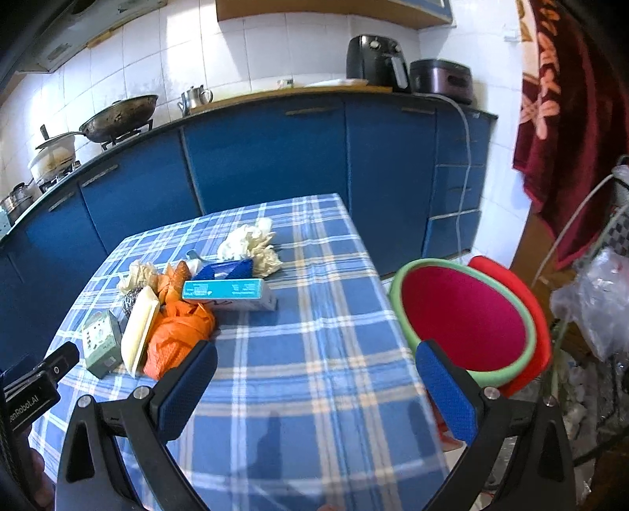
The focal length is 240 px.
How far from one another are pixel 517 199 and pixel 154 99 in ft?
5.10

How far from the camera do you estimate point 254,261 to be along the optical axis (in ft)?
0.90

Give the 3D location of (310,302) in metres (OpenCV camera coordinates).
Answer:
(-0.005, 0.033, 0.259)

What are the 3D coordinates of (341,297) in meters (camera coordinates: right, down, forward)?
(0.028, 0.027, 0.259)

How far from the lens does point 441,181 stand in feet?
2.76

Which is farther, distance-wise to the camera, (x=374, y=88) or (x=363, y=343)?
(x=374, y=88)

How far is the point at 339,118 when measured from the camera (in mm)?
599

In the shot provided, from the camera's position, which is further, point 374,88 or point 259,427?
point 374,88

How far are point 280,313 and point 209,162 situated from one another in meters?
0.53

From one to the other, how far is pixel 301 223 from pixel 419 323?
304 millimetres

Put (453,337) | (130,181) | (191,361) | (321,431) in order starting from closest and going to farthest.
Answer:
(191,361) < (321,431) < (453,337) < (130,181)

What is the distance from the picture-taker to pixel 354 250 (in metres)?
0.32

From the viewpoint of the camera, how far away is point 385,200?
0.82 metres

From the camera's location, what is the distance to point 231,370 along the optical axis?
7.82 inches

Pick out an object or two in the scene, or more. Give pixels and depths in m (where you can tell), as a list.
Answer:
- green box [102, 346]
- blue tissue box [226, 269]: 0.257 m
- orange plastic bag [177, 338]: 0.182 m
- teal carton [226, 290]: 0.216 m
- yellow sponge [139, 329]: 0.190 m
- blue plaid table [321, 354]: 0.207 m

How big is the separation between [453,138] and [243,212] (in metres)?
0.85

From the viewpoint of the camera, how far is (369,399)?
16.9cm

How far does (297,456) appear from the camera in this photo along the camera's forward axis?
137 mm
